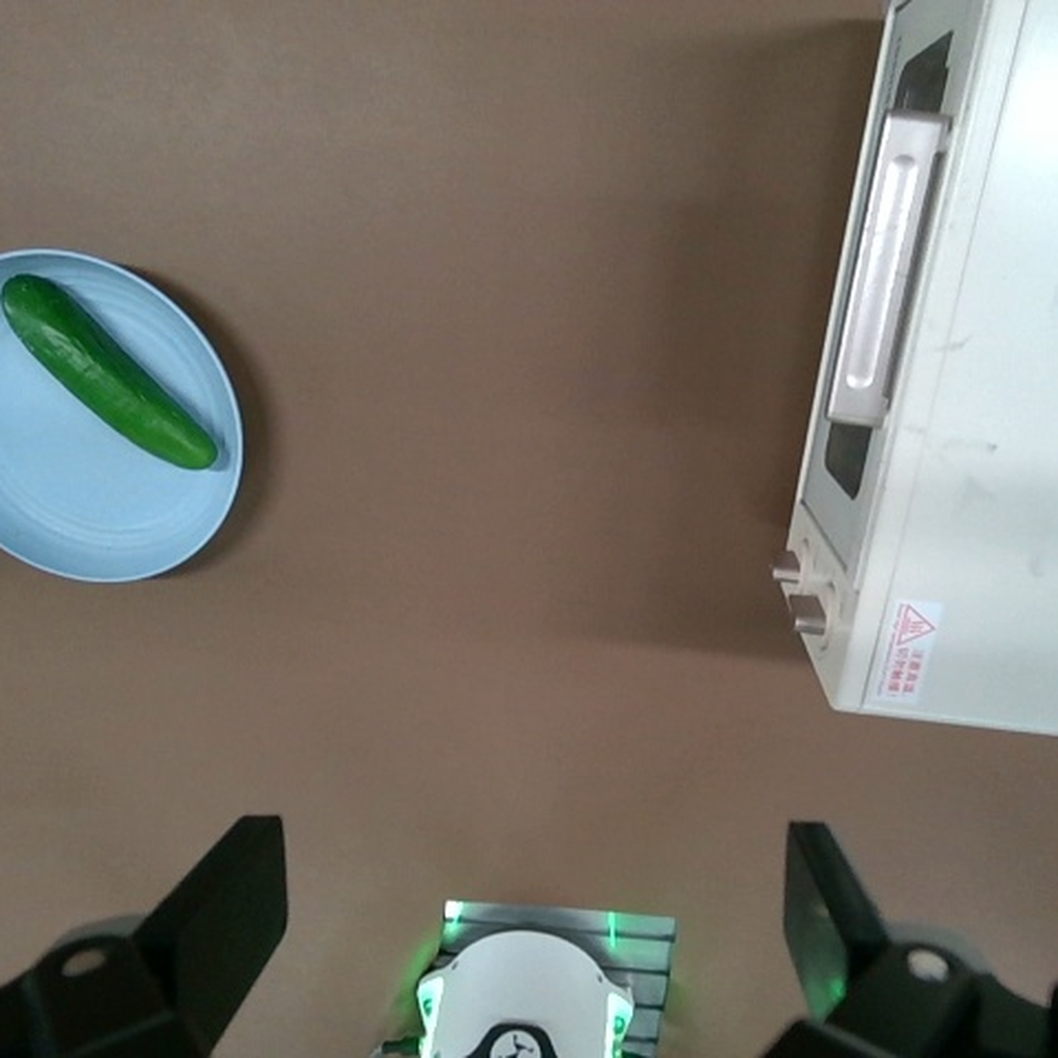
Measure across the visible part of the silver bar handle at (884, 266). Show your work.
Real size ~ 13.1 cm
Edges: (852, 422), (917, 114)
Apparent size = sqrt((917 - 852)**2 + (422 - 114)**2) = 315 px
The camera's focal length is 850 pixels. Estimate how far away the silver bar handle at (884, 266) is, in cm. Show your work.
Depth = focal length * real size / apparent size = 850 * 13.1 / 315 = 35.3 cm
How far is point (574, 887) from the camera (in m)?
0.715
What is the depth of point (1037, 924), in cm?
71.8
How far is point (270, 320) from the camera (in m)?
0.567
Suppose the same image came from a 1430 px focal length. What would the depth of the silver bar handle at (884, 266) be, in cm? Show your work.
Depth = focal length * real size / apparent size = 1430 * 13.1 / 315 = 59.5 cm
